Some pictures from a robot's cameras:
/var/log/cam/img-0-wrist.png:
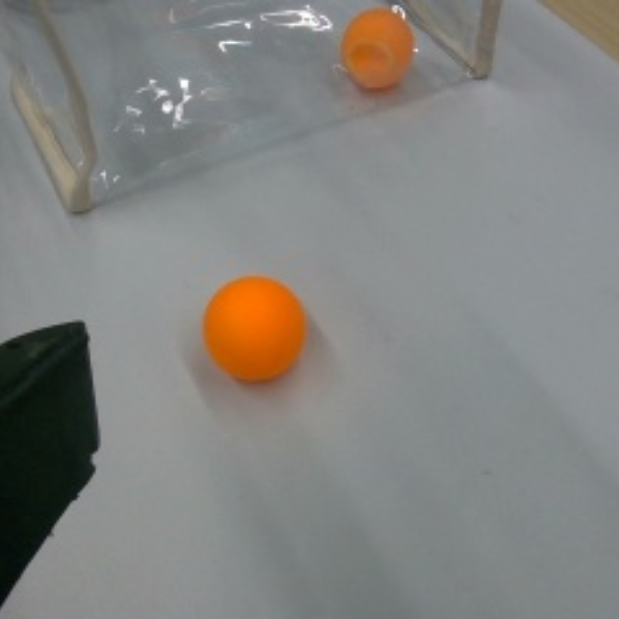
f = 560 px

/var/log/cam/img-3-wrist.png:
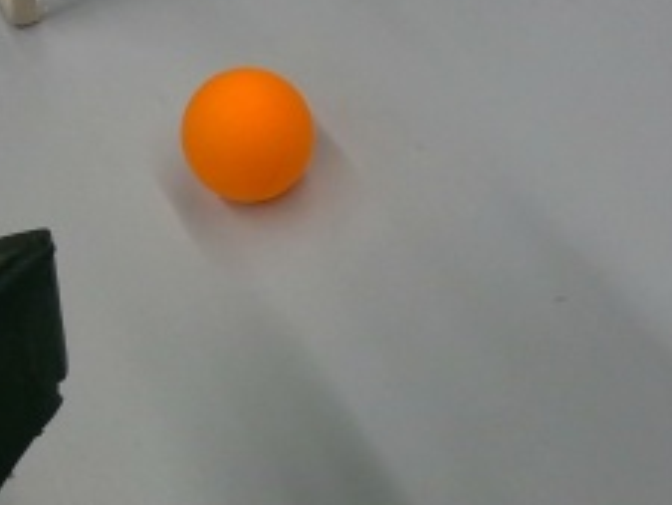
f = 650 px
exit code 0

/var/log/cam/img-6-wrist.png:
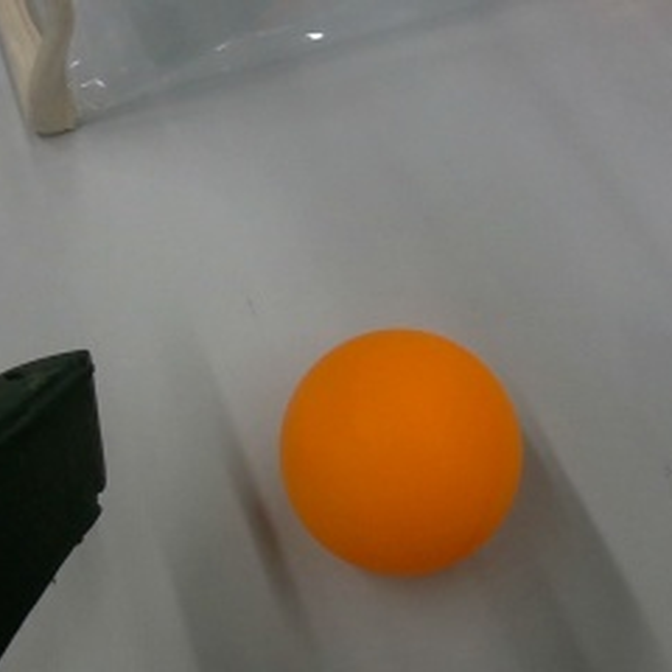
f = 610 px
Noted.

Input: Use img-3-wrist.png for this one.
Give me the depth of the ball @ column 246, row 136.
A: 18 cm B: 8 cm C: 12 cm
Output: A: 18 cm
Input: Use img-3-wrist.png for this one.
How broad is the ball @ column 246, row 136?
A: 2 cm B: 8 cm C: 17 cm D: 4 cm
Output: D: 4 cm
